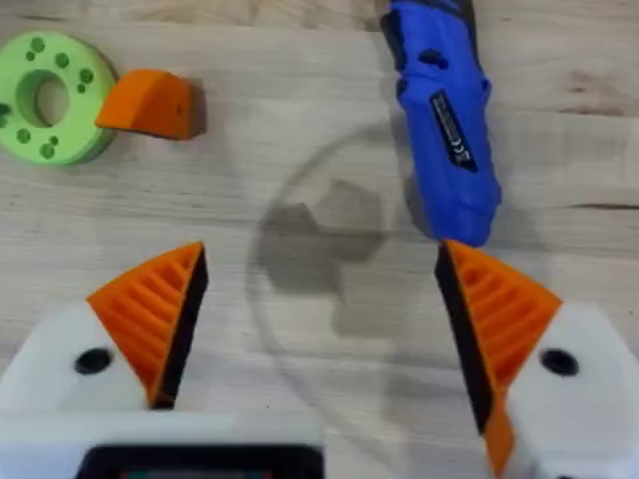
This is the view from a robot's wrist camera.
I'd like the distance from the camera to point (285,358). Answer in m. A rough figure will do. 0.35 m
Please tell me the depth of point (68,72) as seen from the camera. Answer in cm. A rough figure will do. 32 cm
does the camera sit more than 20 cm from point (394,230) yes
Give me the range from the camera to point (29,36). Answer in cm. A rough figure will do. 31 cm
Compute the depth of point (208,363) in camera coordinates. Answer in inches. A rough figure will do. 14 in
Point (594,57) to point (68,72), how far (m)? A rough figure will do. 0.34 m
